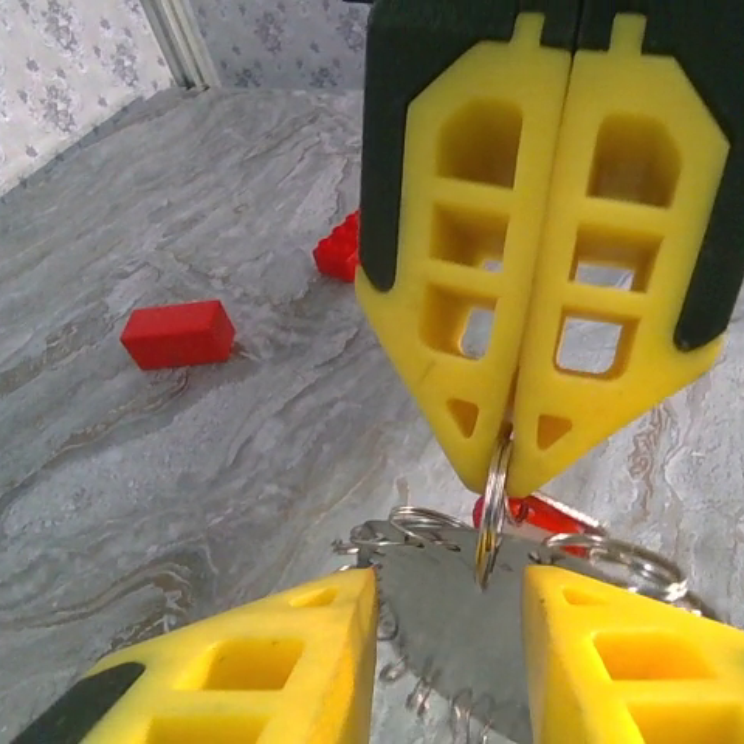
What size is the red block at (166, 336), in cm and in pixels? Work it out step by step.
Real size ≈ 6.7 cm
Endpoints: (121, 341), (232, 329)
Size in pixels = √((232 − 121)² + (341 − 329)²) = 112 px
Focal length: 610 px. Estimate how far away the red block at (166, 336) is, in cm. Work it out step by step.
Depth = focal length × real size / size in pixels = 610 × 6.7 / 112 = 36.5 cm
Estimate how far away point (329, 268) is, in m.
0.434
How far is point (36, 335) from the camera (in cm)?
44.0
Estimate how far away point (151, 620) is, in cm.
28.1
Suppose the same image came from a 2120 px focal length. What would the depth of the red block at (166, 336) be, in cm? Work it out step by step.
Depth = focal length × real size / size in pixels = 2120 × 6.7 / 112 = 126.8 cm
